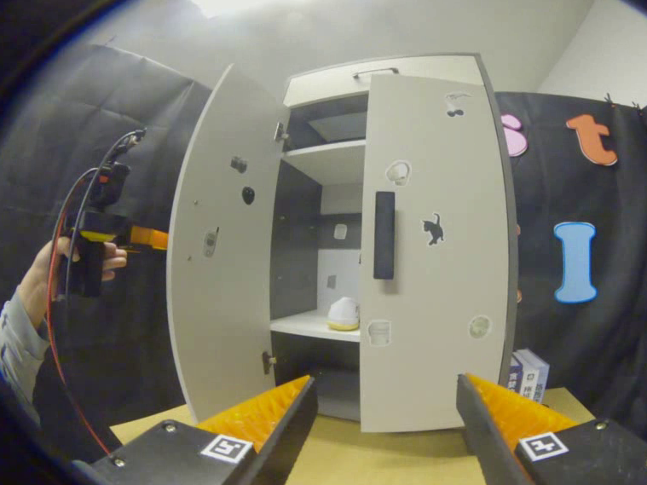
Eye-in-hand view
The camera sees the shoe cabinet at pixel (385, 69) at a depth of 54.2 centimetres.
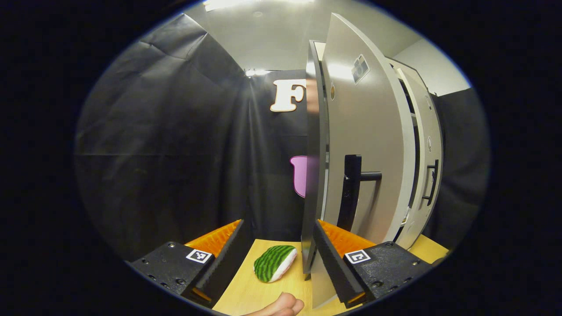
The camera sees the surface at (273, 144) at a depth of 87.6 centimetres.
